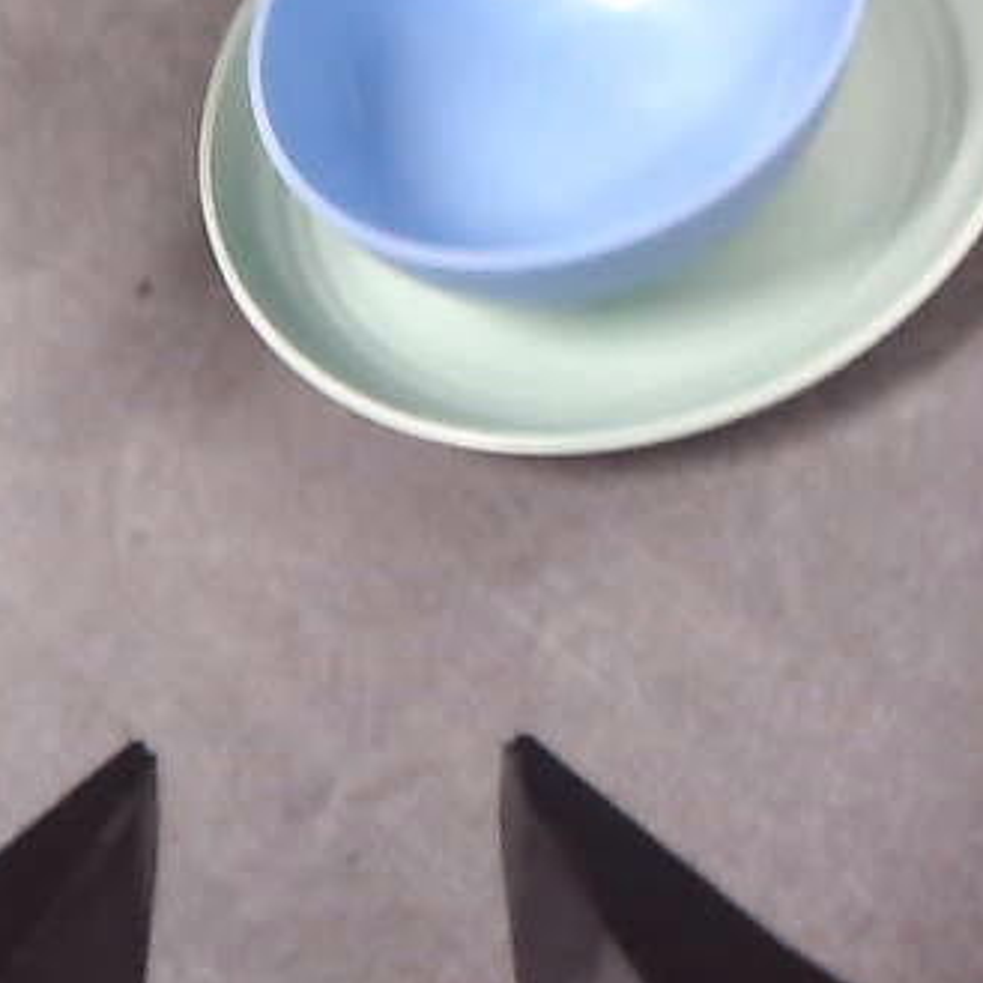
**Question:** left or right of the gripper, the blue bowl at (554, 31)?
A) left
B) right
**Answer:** B)

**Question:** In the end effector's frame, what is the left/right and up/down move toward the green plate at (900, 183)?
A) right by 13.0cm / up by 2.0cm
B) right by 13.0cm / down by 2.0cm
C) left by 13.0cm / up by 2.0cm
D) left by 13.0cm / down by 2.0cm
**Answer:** A)

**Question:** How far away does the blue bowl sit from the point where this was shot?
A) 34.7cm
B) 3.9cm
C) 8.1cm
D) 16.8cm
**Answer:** A)

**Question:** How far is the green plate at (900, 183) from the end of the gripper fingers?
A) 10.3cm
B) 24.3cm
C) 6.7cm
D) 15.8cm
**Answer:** B)

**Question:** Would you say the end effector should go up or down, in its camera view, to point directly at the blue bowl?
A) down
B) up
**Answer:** B)

